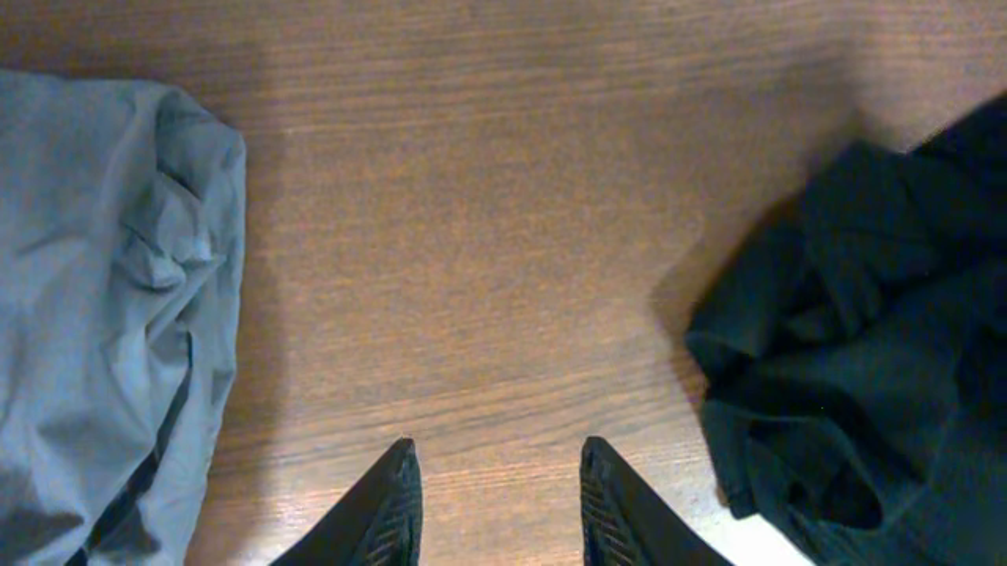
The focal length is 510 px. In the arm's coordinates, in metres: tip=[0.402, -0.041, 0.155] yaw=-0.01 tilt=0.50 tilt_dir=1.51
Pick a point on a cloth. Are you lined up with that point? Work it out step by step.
Cloth: pixel (847, 335)
Spot straight below the gripper: (494, 364)
Gap right in the picture ≈ 0.155 m
Gap up in the picture ≈ 0.018 m
Picture right, in the arm's axes = (cos(yaw), sin(yaw)) = (cos(-0.01), sin(-0.01)) = (1.000, -0.010)
Picture up, in the arm's axes = (-sin(yaw), cos(yaw)) = (0.010, 1.000)
Move = gap right × picture right + gap up × picture up = 0.155 × (1.000, -0.010) + 0.018 × (0.010, 1.000) = (0.155, 0.016) m
Target = tip + move = (0.402, -0.041) + (0.155, 0.016) = (0.557, -0.025) m
Distance to move = √(0.155² + 0.016²) = 0.156 m
Lined up (within 0.02 m)? 0.156 ≥ 0.02, so no
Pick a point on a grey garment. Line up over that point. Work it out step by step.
Grey garment: pixel (123, 162)
Spot straight below the gripper: (494, 364)
Gap right in the picture ≈ -0.149 m
Gap up in the picture ≈ 0.086 m
Picture right, in the arm's axes = (cos(yaw), sin(yaw)) = (cos(-0.01), sin(-0.01)) = (1.000, -0.010)
Picture up, in the arm's axes = (-sin(yaw), cos(yaw)) = (0.010, 1.000)
Move = gap right × picture right + gap up × picture up = -0.149 × (1.000, -0.010) + 0.086 × (0.010, 1.000) = (-0.148, 0.087) m
Target = tip + move = (0.402, -0.041) + (-0.148, 0.087) = (0.254, 0.046) m
Distance to move = √((-0.148)² + 0.087²) = 0.172 m
Lined up before moving (within 0.02 m)? 0.172 ≥ 0.02, so no
